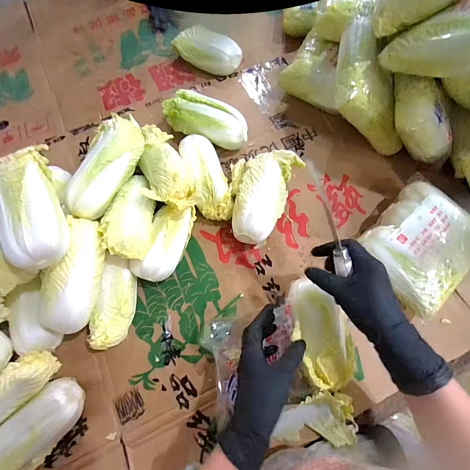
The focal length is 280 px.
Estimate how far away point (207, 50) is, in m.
0.597
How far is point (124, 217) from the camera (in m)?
0.392
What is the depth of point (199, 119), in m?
0.504
